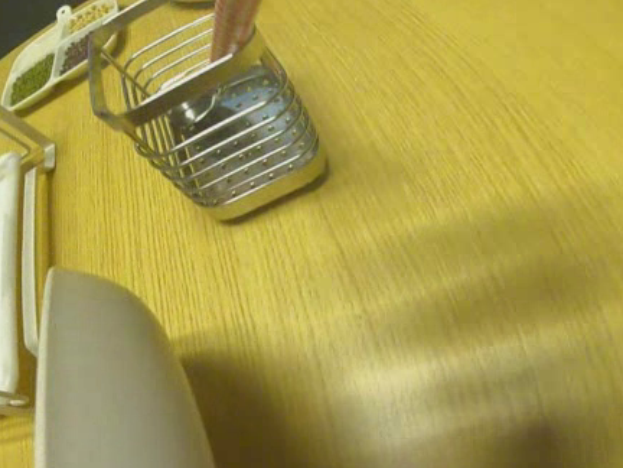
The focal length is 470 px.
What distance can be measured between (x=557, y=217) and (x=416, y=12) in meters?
0.188

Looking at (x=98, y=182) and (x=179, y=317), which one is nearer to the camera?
(x=179, y=317)

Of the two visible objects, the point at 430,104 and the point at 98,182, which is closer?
the point at 430,104

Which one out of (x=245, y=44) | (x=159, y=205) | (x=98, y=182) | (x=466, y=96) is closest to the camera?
(x=245, y=44)

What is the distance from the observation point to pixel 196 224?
0.244m

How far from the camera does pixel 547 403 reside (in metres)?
0.147

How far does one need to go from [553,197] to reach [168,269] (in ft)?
0.629

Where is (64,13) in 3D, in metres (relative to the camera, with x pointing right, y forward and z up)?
(-0.270, 0.464, 0.326)

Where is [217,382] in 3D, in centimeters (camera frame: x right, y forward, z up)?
(-3.9, 19.2, -7.3)

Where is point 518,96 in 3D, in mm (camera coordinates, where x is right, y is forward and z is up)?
(112, 221, 84)

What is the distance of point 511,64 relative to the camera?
0.234 metres

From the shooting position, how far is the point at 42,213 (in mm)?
289

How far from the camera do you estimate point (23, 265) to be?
10.04 inches

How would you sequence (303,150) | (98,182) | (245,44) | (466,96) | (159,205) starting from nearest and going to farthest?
(245,44) < (303,150) < (466,96) < (159,205) < (98,182)

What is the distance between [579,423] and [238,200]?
181mm

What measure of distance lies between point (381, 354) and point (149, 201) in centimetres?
16.9

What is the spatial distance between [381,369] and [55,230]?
9.33 inches

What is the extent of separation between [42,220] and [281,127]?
193mm

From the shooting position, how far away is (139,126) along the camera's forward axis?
161 mm

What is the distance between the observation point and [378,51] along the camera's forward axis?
0.270 meters

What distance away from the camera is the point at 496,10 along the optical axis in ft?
0.854

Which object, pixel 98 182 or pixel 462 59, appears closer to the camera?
pixel 462 59

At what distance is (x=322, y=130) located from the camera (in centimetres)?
24.9
